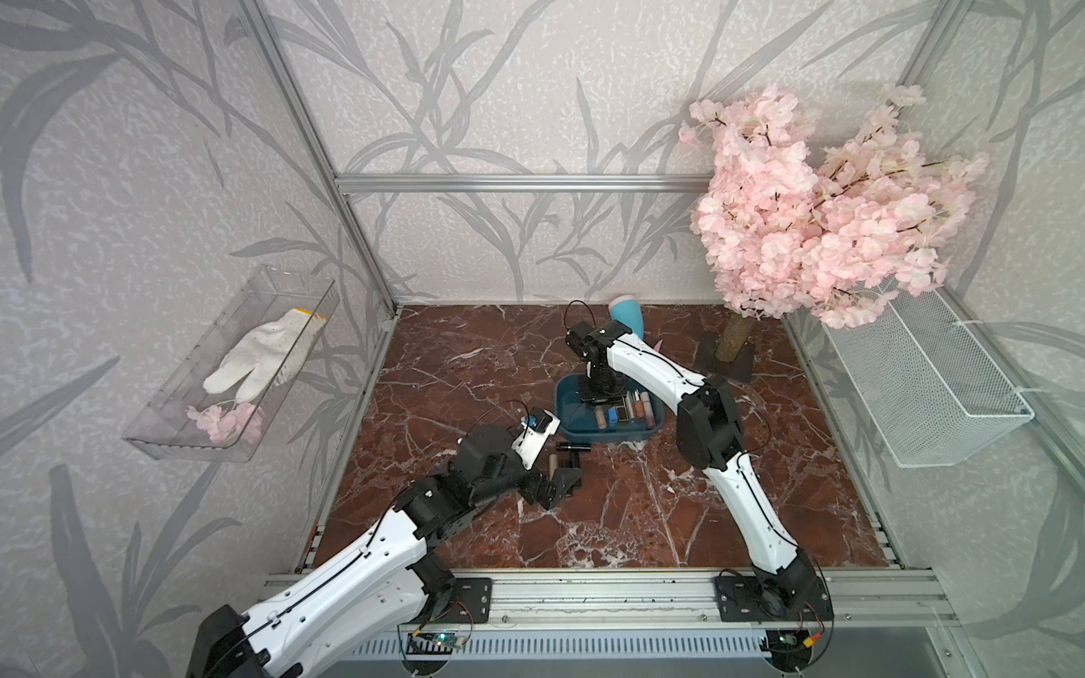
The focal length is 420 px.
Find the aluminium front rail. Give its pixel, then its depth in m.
(624, 602), 0.762 m
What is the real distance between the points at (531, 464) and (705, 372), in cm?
60.7
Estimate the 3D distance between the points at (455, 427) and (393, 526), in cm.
47.4
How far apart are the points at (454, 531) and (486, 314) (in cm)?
74.3
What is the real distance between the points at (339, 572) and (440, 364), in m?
0.67
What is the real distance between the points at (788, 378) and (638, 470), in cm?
47.7
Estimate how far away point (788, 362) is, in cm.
111.1
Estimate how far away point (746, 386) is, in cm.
105.3
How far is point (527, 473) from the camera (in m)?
0.66
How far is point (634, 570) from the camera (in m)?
0.79
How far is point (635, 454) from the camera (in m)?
0.94
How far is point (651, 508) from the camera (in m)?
0.86
